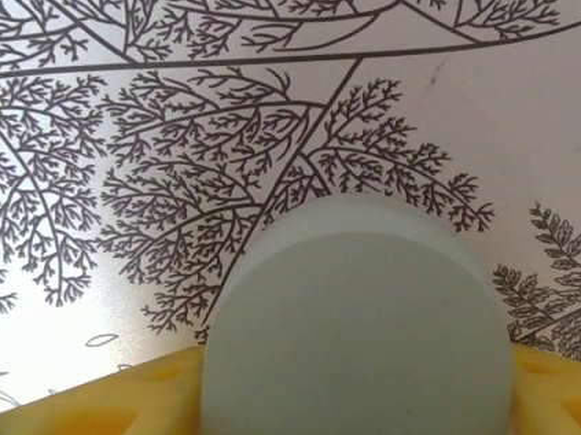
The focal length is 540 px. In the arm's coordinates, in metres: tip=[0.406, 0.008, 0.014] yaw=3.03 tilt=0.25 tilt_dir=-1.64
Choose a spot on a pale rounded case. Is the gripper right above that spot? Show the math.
Pale rounded case: pixel (355, 357)
Going straight down, the gripper lands at: (351, 368)
Offset right in the image ≈ 0.000 m
Offset up in the image ≈ 0.015 m
Image right, in the arm's axes = (cos(yaw), sin(yaw)) = (cos(3.03), sin(3.03)) = (-0.994, 0.111)
Image up, in the arm's axes = (-sin(yaw), cos(yaw)) = (-0.111, -0.994)
Move = offset right × image right + offset up × image up = 0.000 × (-0.994, 0.111) + 0.015 × (-0.111, -0.994) = (-0.002, -0.015) m
New position = tip + move = (0.406, 0.008) + (-0.002, -0.015) = (0.404, -0.007) m
Length of the move = √((-0.002)² + (-0.015)²) = 0.015 m
Lined up (within 0.02 m)? 0.015 < 0.02, so yes
